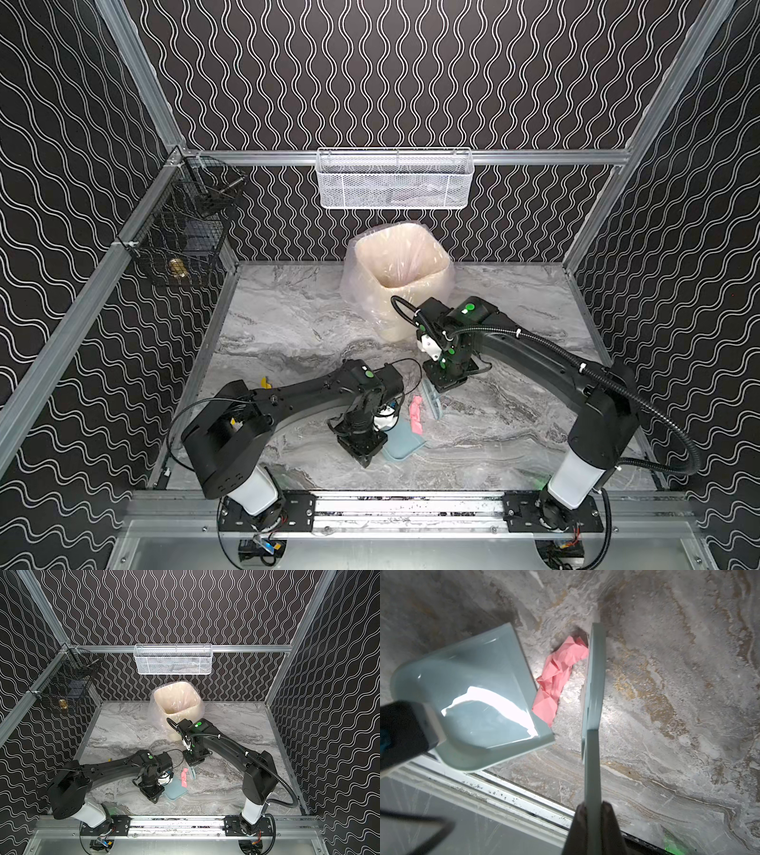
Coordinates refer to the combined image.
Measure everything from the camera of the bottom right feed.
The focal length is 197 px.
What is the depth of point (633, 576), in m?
0.164
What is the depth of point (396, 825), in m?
0.351
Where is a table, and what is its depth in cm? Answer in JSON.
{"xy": [733, 660], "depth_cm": 18.6}
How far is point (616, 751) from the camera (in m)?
0.244
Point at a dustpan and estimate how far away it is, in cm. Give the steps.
Location: (468, 669)
Edges: (447, 646), (492, 765)
Span in pixels = sqrt((492 - 447)^2 + (765 - 646)^2) = 127 px
Actual span ≈ 12.7 cm
Depth = focal length * actual span / span in pixels = 197 * 12.7 / 127 = 19.7 cm
